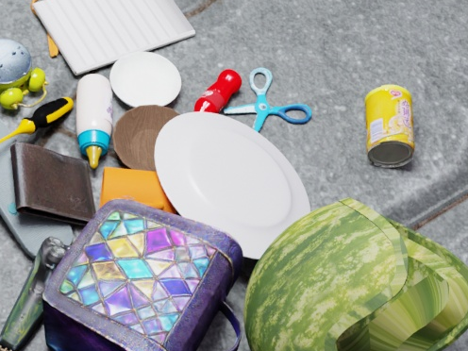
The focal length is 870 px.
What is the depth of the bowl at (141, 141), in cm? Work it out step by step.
Opposite edges: (154, 105), (128, 168)
Physical size across the view ~ 9.6 cm
Size in the image = sqrt((154 - 128)**2 + (168 - 105)**2) = 68 px
Depth = focal length * physical size / size in the image = 870 * 9.6 / 68 = 122.8 cm
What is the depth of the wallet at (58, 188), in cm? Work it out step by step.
Opposite edges: (14, 183), (91, 183)
Physical size across the view ~ 10.2 cm
Size in the image = 91 - 14 = 77 px
Depth = focal length * physical size / size in the image = 870 * 10.2 / 77 = 115.2 cm
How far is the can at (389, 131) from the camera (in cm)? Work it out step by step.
Opposite edges: (388, 84), (391, 168)
Physical size across the view ~ 12.2 cm
Size in the image = sqrt((391 - 388)**2 + (168 - 84)**2) = 84 px
Depth = focal length * physical size / size in the image = 870 * 12.2 / 84 = 126.4 cm
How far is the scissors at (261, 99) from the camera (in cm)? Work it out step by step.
Opposite edges: (248, 76), (310, 120)
Physical size across the view ~ 11.2 cm
Size in the image = sqrt((310 - 248)**2 + (120 - 76)**2) = 76 px
Depth = focal length * physical size / size in the image = 870 * 11.2 / 76 = 128.2 cm
